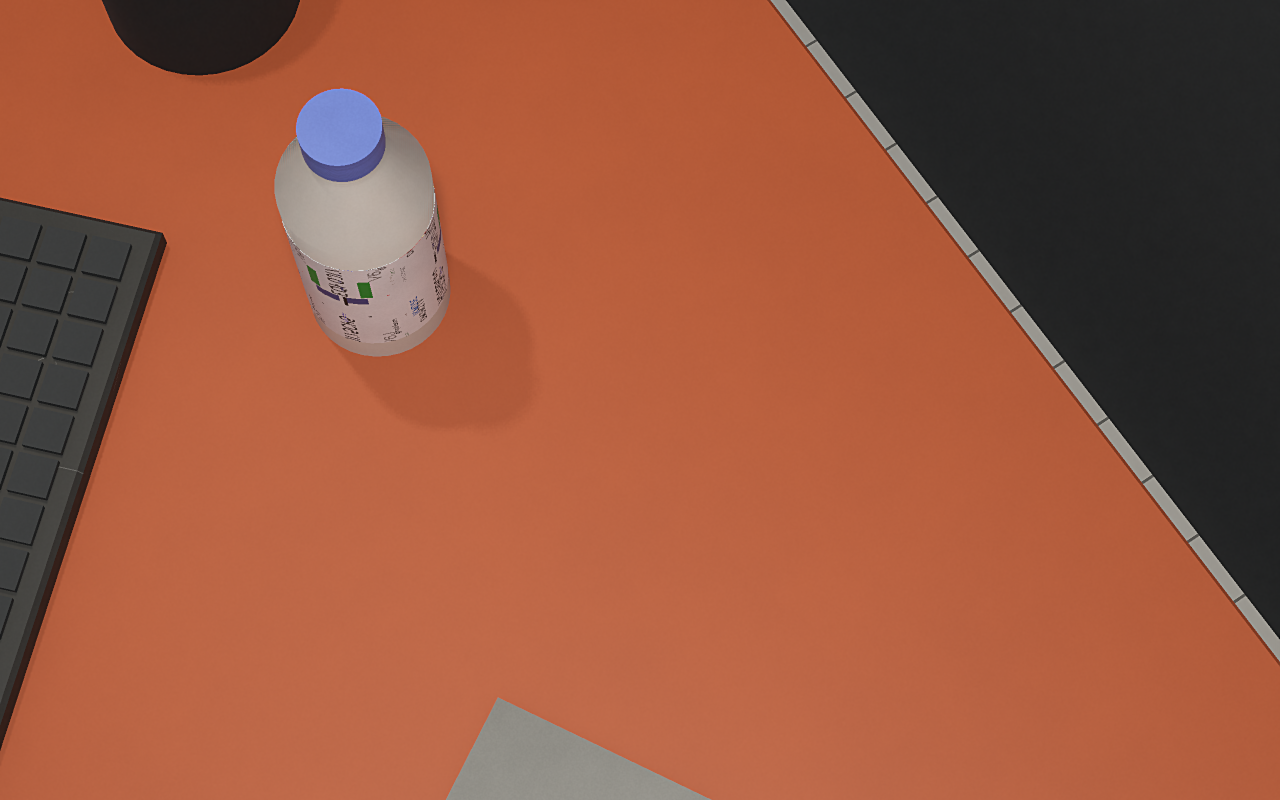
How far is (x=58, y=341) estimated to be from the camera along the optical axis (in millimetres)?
885

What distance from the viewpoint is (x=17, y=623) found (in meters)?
0.85

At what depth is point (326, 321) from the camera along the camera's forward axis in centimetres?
88.5

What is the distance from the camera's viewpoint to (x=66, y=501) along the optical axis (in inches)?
34.09

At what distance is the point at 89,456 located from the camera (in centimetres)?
87.5

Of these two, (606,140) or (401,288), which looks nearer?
(401,288)

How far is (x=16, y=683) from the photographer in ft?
2.78

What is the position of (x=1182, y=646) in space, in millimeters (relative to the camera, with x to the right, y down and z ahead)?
(212, 96, 867)

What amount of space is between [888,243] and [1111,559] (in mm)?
159

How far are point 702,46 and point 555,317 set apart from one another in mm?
140

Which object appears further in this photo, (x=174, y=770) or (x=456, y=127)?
(x=456, y=127)

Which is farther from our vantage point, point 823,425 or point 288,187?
point 823,425

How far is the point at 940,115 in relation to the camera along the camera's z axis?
4.994 feet

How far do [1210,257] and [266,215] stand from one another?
0.61 m

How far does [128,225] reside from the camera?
0.91 metres

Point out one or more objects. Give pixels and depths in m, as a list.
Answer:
- bottle (363, 225): 0.798 m

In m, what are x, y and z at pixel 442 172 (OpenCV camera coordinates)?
(-0.083, -0.095, 0.932)

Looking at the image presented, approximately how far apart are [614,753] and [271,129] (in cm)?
30.3
